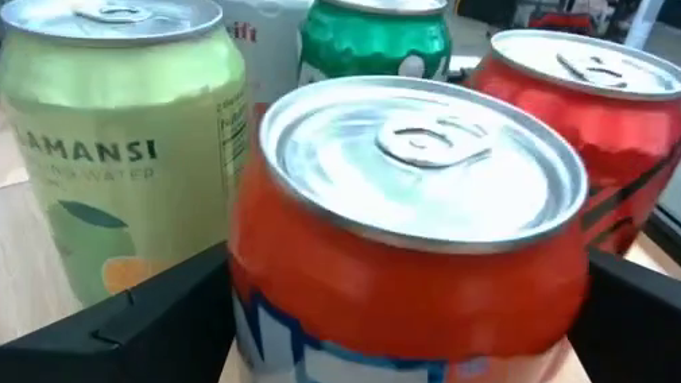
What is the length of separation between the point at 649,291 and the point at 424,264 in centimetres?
4.1

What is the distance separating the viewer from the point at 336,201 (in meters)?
0.064

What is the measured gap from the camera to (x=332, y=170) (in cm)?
6.9

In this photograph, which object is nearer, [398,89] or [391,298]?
[391,298]

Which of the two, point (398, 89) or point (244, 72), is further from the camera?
point (244, 72)

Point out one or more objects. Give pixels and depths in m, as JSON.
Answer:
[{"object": "dark green can", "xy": [374, 31], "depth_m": 0.159}]

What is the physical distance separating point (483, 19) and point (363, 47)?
4.092m

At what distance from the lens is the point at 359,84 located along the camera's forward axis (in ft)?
0.305

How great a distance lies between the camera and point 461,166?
0.073 m

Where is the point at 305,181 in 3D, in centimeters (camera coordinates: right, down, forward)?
(-0.5, -0.2, 6.6)

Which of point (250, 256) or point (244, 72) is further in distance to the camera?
point (244, 72)

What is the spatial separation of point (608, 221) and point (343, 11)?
116 millimetres

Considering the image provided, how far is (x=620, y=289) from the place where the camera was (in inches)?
2.99

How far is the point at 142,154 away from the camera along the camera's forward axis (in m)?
0.117

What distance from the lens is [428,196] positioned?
0.219 feet

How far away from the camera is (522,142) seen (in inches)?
3.21

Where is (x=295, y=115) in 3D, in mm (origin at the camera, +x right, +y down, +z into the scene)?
(-8, -14, 80)
